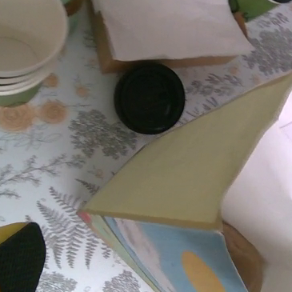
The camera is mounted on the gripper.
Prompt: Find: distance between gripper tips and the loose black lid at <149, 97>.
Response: 12.6 inches

